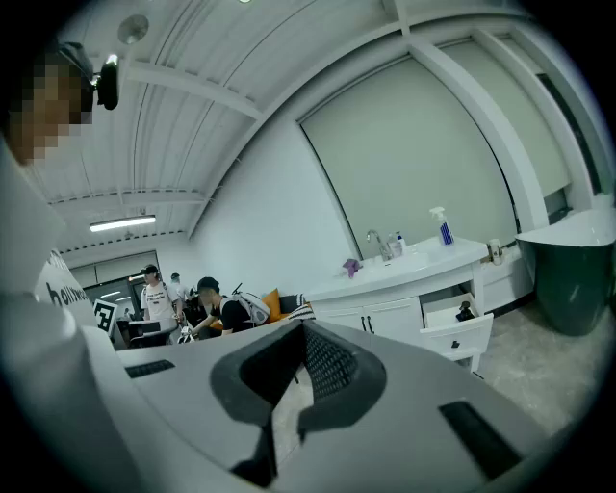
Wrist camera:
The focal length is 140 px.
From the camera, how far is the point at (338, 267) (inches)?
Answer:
51 in
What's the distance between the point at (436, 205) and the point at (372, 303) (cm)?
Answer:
98 cm
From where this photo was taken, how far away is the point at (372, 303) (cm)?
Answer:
72 cm
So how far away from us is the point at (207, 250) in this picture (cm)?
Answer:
295 cm
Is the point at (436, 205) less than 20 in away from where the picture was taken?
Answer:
Nope
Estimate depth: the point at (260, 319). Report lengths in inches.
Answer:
56 in
